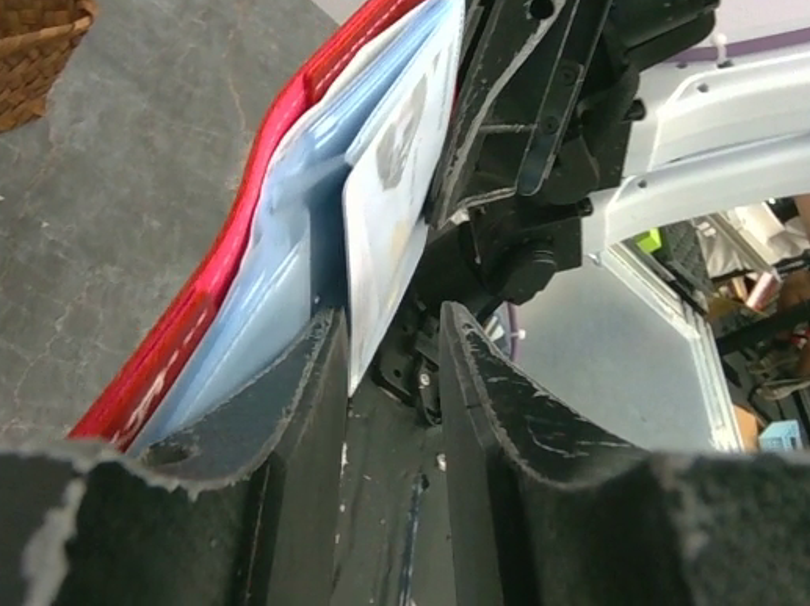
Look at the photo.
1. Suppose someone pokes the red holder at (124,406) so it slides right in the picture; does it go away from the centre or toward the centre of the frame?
toward the centre
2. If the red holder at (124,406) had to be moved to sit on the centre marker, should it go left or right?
right
